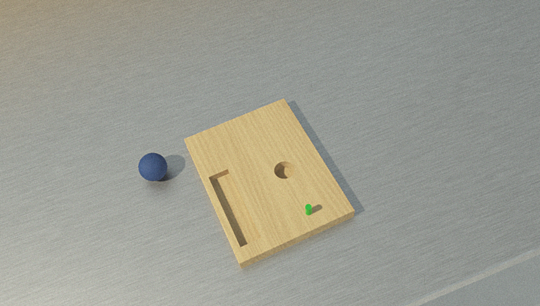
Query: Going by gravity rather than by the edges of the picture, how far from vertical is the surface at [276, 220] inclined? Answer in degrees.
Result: 90
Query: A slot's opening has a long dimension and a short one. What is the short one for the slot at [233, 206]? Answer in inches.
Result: 1
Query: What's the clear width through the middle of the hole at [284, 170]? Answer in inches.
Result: 1
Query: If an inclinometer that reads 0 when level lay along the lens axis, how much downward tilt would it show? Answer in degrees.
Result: 56
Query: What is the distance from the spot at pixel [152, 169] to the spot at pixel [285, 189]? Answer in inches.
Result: 6
